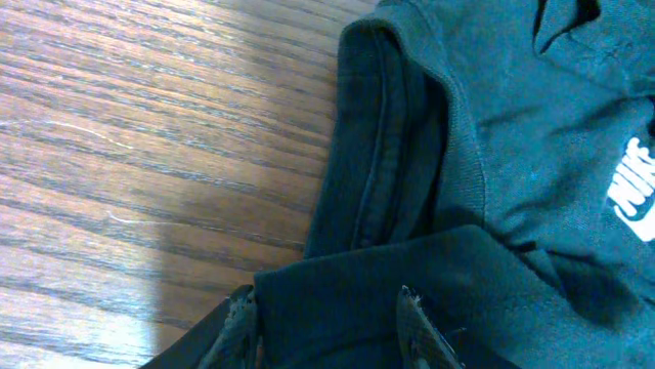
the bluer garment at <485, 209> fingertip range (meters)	0.058
